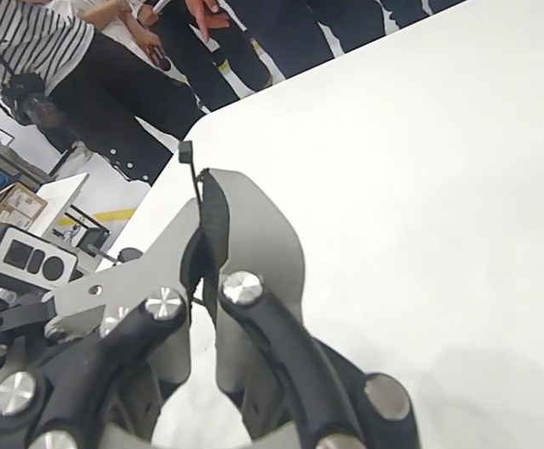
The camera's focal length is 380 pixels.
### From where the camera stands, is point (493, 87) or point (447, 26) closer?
Out of point (493, 87) and point (447, 26), closest to the camera is point (493, 87).

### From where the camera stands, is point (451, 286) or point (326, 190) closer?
Out of point (451, 286) and point (326, 190), closest to the camera is point (451, 286).

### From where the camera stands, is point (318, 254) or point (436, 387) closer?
Out of point (318, 254) and point (436, 387), closest to the camera is point (436, 387).

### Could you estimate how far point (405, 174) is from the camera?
Point (405, 174) is at a depth of 11.7 inches.

